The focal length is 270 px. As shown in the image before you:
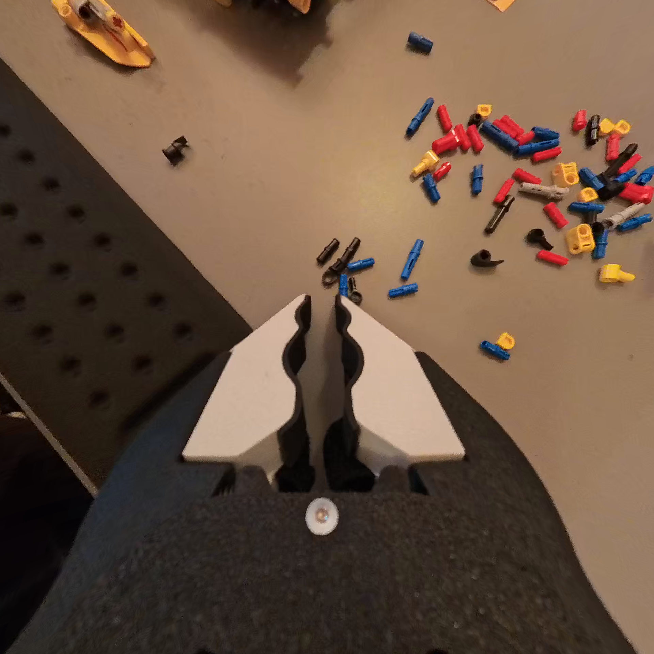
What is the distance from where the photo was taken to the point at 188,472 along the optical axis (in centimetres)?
6.0

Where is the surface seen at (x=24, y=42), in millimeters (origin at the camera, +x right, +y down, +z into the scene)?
(-195, -184, 177)

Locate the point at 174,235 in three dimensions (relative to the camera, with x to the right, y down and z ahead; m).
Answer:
(-0.091, -0.055, 0.164)

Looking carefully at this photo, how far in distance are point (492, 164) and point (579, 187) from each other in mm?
53

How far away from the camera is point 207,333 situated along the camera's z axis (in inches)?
5.49

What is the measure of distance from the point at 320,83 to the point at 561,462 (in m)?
0.261

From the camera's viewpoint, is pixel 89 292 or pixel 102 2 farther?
pixel 102 2

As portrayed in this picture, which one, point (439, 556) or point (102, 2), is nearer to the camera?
point (439, 556)

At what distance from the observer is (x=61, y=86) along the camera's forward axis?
0.570 feet

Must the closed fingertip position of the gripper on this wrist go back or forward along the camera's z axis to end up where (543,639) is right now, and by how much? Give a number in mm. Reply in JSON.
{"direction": "back", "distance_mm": 115}

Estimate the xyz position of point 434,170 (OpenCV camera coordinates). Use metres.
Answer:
(0.064, -0.094, 0.165)

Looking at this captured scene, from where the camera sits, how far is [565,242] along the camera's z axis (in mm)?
159

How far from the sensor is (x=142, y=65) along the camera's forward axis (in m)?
0.173

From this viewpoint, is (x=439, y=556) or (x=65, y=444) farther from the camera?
(x=65, y=444)

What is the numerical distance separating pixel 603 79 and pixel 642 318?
148 millimetres

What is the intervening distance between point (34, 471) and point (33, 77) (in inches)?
9.48

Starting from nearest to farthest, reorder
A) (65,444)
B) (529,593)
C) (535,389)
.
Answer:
(529,593) → (65,444) → (535,389)

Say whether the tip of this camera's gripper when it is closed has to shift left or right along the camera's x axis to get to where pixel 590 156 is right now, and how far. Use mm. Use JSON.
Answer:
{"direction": "right", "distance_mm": 158}

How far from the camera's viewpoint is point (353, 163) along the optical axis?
0.167 metres

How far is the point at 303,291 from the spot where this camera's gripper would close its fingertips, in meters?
0.016

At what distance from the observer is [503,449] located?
65 mm

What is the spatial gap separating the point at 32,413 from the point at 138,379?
0.067 meters

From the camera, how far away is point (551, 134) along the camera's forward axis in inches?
6.33

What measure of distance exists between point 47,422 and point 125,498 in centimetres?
11.4

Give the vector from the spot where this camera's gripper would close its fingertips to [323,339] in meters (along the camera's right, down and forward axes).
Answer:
(-0.001, 0.022, 0.004)

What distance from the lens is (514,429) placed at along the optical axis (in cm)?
15.0

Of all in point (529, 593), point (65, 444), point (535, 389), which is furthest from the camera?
point (535, 389)
